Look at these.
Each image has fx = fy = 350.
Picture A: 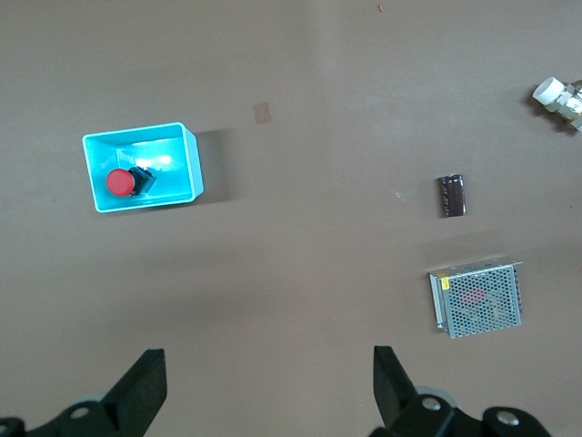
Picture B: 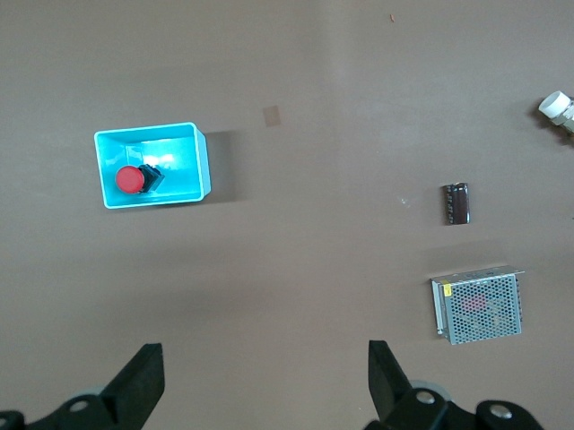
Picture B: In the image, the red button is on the left.
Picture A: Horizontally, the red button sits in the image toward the left.
